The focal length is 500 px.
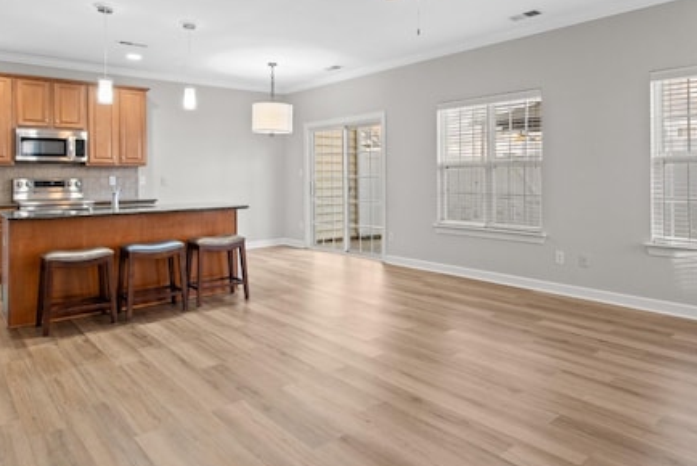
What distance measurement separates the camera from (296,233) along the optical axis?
28.2 feet

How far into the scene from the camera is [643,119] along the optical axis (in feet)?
14.0

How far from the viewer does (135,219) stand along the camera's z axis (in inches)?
187

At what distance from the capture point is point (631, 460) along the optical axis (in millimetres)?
2164

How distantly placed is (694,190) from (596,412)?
2.59 metres

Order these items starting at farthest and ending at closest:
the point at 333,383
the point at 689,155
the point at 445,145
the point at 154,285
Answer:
1. the point at 445,145
2. the point at 154,285
3. the point at 689,155
4. the point at 333,383

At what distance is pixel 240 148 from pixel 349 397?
611cm

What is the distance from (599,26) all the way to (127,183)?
20.2 feet

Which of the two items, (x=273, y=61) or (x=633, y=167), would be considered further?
(x=273, y=61)

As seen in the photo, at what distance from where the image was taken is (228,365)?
333 cm

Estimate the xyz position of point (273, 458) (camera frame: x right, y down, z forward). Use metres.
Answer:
(-0.32, 0.96, 2.26)

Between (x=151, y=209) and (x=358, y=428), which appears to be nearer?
(x=358, y=428)

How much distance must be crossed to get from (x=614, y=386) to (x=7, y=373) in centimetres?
362

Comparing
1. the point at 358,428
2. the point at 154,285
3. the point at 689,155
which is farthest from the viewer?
the point at 154,285

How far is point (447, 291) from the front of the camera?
5.21 metres

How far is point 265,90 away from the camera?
8.34 m

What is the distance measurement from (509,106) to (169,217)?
3.75 meters

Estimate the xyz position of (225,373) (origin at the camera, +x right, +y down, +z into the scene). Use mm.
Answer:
(-752, 855, 3202)

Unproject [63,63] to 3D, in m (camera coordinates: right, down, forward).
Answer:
(-3.69, -2.21, 6.46)

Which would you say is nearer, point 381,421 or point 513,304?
point 381,421

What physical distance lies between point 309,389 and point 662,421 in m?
1.81

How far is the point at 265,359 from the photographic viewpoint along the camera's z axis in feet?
11.2

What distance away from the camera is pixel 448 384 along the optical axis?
9.72 feet
